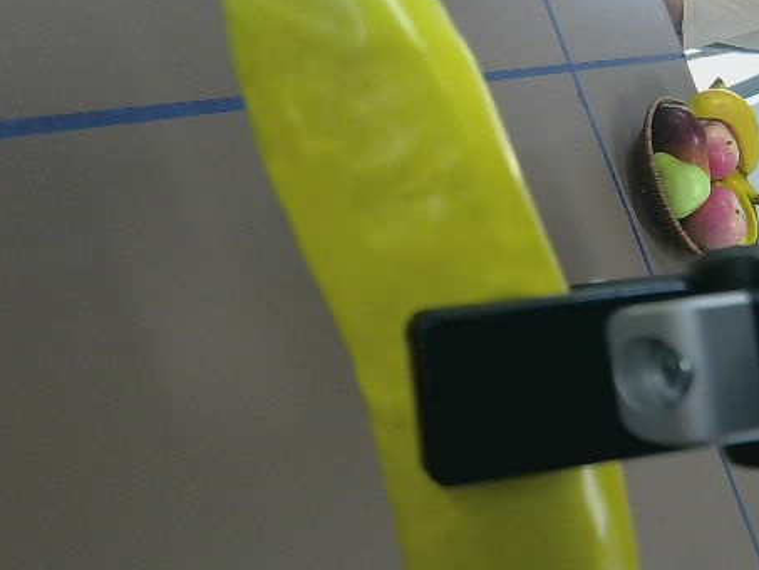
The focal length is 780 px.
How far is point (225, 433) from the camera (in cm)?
46.6
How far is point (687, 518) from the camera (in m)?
0.839
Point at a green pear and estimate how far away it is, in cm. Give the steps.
Position in the image: (684, 183)
Endpoints: (676, 157), (694, 210)
Span in the image = √((694 - 676)² + (210 - 157)²) = 56 px
Actual span ≈ 6.9 cm
Distance from the camera = focal length × actual span / span in the image = 780 × 6.9 / 56 = 96.1 cm
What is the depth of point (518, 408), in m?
0.105
